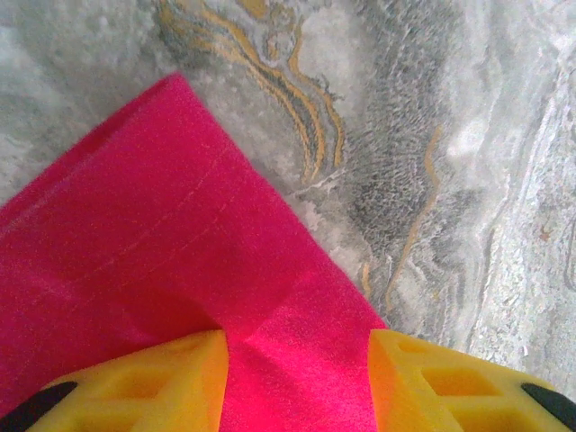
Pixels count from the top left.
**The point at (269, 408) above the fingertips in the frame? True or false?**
false

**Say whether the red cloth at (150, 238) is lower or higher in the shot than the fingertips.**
higher

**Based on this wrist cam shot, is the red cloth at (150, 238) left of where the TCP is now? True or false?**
true

